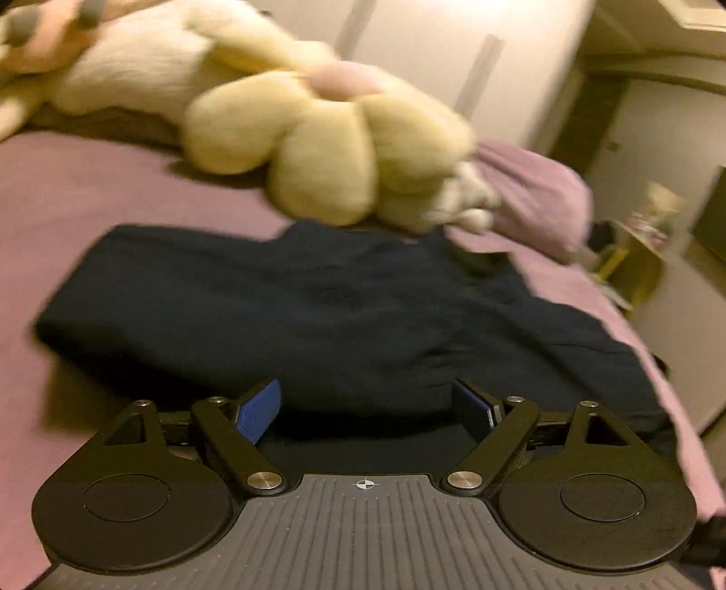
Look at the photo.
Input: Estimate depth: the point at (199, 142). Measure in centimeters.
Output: approx. 42.8 centimetres
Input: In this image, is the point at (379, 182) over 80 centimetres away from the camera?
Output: nope
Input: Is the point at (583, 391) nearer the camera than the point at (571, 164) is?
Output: yep
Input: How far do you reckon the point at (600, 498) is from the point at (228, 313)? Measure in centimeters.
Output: approx. 17.8 centimetres
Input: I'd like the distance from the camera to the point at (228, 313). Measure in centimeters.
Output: approx. 17.4 centimetres
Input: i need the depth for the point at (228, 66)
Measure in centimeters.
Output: approx. 44.2 centimetres
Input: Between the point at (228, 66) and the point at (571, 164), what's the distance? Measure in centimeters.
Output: approx. 353.1 centimetres
